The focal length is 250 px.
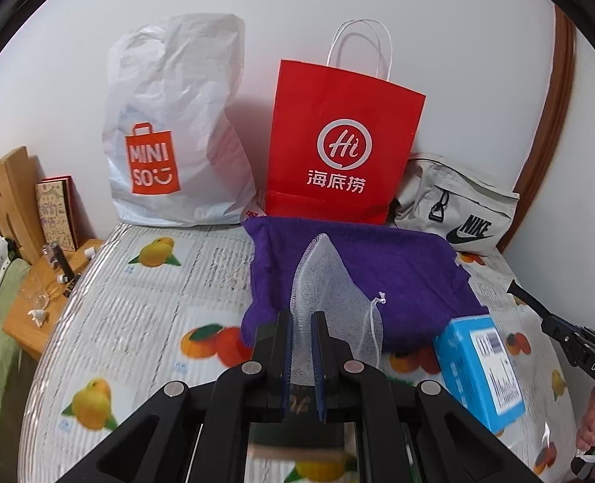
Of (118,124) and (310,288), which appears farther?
(118,124)

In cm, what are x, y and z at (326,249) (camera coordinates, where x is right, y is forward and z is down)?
(1.8, 15.4, 0.5)

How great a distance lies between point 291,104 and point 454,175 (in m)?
0.324

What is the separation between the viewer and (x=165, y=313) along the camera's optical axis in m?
0.264

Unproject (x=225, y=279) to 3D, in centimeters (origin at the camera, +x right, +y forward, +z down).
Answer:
(-9.7, 32.2, 5.1)

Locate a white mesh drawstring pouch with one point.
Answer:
[329,298]

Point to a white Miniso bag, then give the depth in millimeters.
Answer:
(174, 135), 262 millimeters

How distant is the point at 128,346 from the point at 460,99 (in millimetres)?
733

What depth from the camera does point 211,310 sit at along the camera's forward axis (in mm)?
282

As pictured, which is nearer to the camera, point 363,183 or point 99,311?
point 99,311

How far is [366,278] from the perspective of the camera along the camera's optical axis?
14.21 inches

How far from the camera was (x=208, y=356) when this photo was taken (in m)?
0.236

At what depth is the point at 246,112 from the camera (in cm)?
42.6

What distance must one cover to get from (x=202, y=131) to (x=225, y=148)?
0.174 ft

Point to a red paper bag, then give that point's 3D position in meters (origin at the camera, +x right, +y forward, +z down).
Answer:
[341, 144], at (0.067, 0.361, -0.151)

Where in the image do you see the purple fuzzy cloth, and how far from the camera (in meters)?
(386, 266), 0.391 meters

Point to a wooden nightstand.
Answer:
(22, 324)

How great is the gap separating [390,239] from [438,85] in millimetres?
359

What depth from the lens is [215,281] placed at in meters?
0.318

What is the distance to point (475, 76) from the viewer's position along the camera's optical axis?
1.194 ft

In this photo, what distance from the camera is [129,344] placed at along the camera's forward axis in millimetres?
220

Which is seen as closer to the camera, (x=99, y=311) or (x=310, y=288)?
(x=310, y=288)
